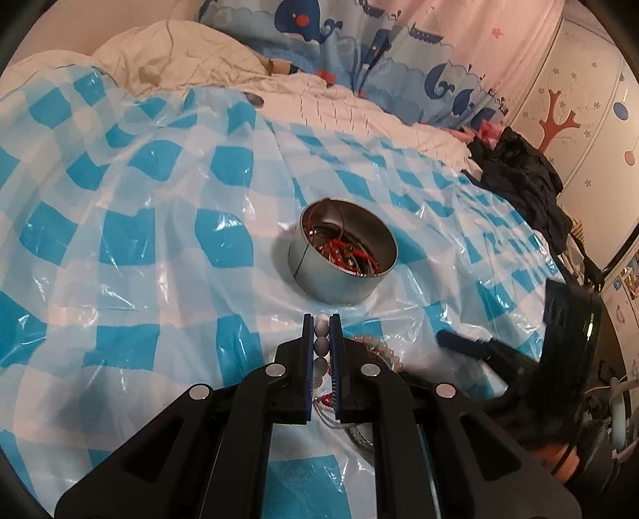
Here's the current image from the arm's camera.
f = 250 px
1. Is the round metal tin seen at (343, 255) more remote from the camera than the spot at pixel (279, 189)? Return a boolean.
false
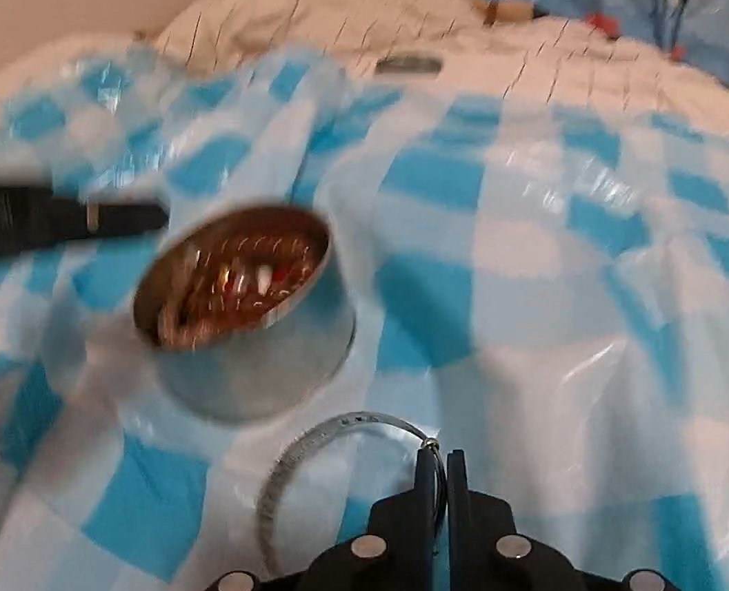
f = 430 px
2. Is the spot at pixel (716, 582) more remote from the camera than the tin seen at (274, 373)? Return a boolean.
false
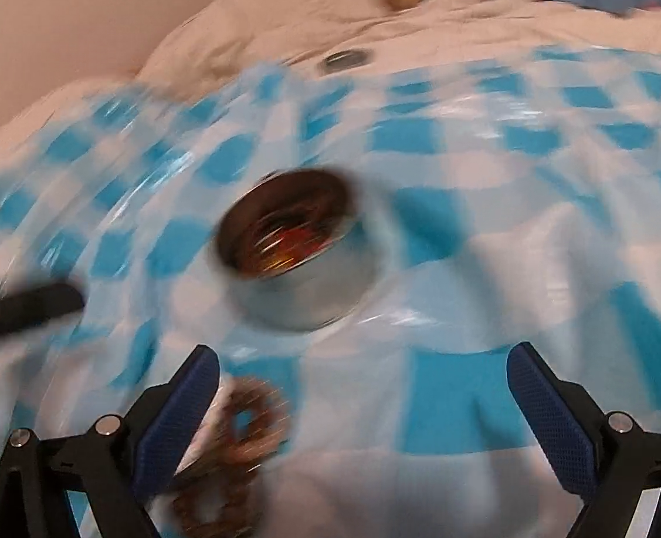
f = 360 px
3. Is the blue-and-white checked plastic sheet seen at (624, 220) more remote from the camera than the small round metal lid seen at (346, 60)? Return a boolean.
false
